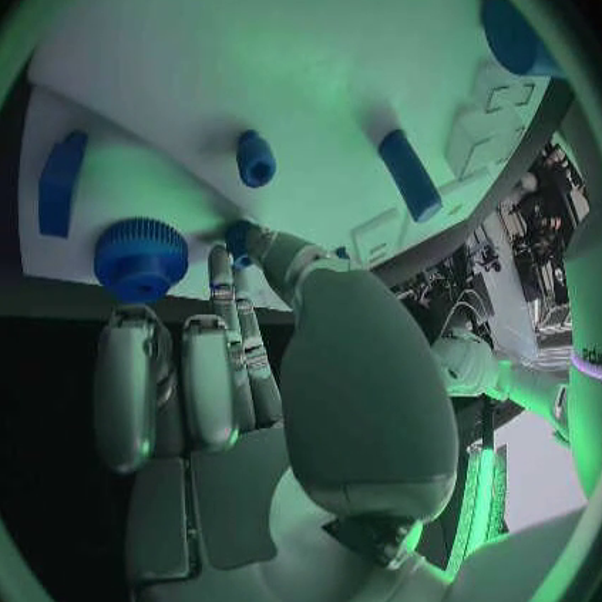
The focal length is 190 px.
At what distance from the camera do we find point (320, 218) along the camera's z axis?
0.145 m

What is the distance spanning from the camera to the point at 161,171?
0.060m

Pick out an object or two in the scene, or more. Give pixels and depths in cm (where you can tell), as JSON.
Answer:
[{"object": "blue block", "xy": [59, 185]}, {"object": "small blue peg", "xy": [236, 235], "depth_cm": 11.1}, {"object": "blue knurled wheel", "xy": [140, 255], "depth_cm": 7.9}]

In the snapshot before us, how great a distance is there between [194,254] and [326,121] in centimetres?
10.9

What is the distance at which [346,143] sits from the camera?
0.268 ft

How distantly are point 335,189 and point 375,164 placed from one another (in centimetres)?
2.8

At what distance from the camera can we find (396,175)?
0.082 m

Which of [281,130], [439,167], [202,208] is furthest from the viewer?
[439,167]

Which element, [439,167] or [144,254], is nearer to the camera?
[144,254]

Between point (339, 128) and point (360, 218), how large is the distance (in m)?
0.101

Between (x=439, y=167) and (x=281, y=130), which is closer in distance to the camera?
(x=281, y=130)

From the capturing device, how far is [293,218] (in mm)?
130

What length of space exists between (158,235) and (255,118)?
6.9 centimetres

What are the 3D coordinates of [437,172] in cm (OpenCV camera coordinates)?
(11.7, -8.8, 12.8)

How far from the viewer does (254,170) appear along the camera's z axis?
0.064m

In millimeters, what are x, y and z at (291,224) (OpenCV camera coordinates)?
(-7, -45, 135)

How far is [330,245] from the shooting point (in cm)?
20.2

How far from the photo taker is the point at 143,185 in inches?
2.37
